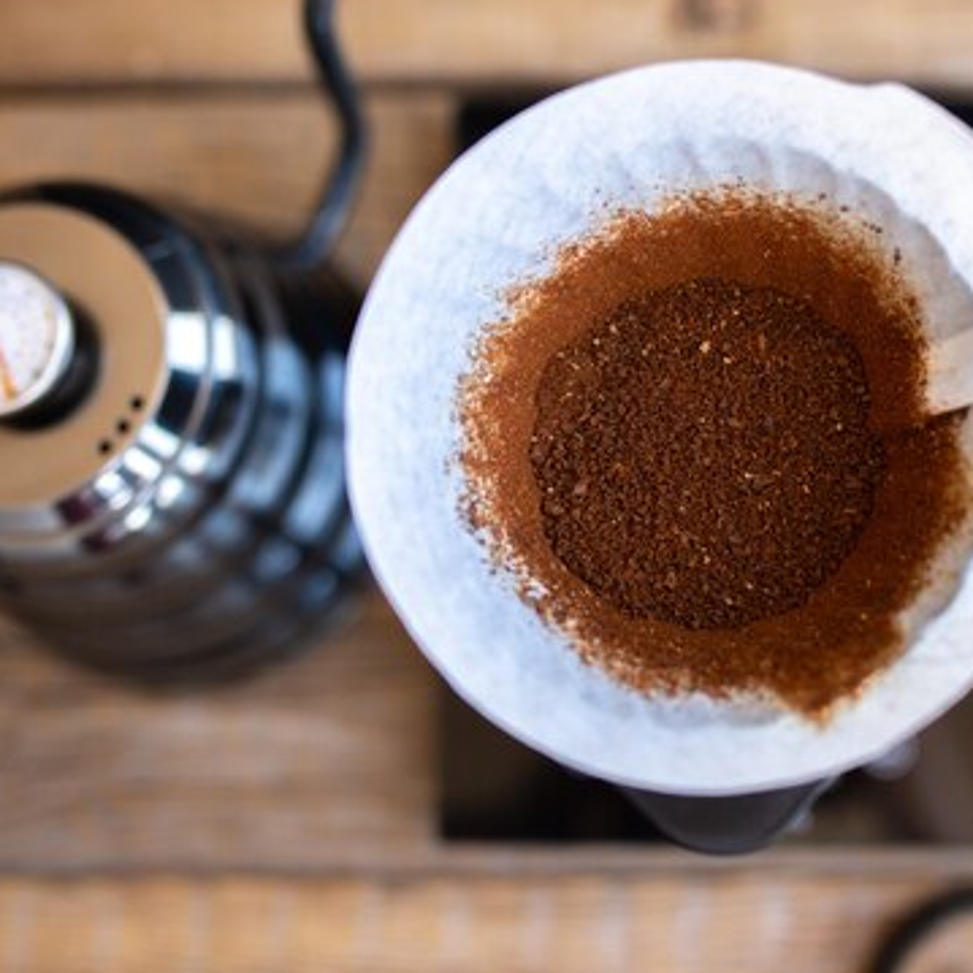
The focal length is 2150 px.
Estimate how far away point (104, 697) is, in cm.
47.3
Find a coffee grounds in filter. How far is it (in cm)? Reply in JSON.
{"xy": [716, 448], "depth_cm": 36.6}
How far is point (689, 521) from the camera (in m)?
0.365
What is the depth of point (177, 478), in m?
0.399
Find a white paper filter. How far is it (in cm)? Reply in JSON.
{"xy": [635, 172], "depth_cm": 37.1}
